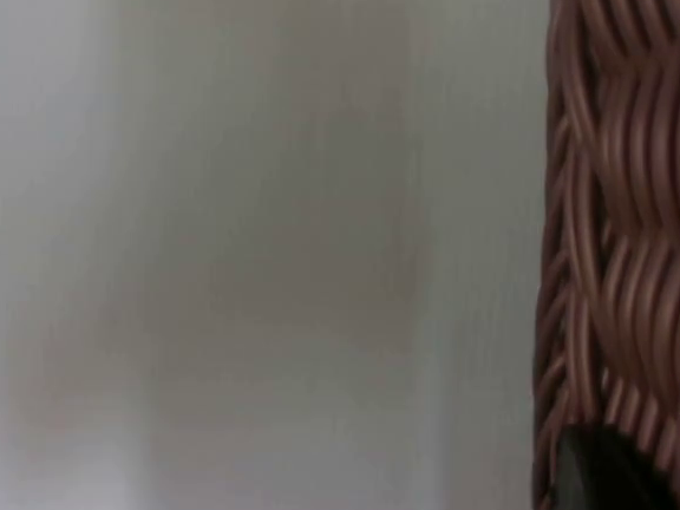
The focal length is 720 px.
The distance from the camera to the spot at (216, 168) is 13cm.
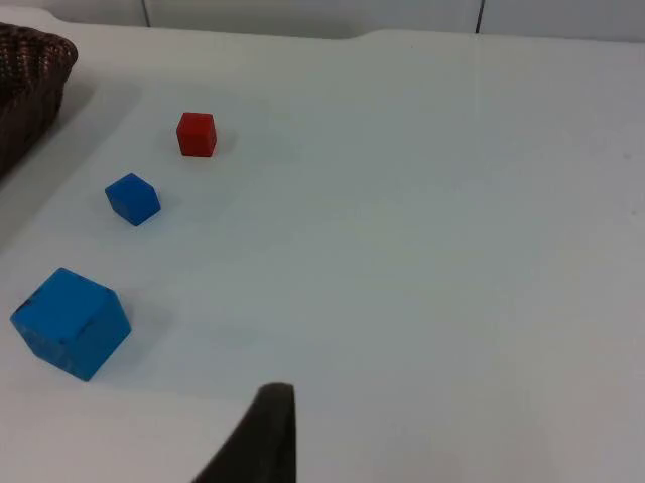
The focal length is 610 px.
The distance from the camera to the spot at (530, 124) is 62cm.
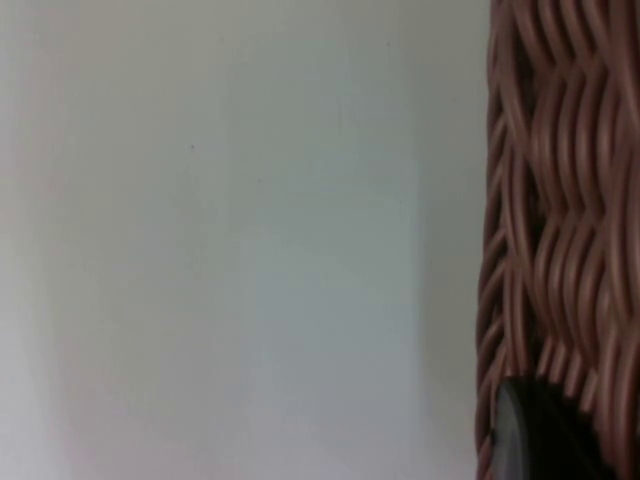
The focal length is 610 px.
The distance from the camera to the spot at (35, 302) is 23cm.
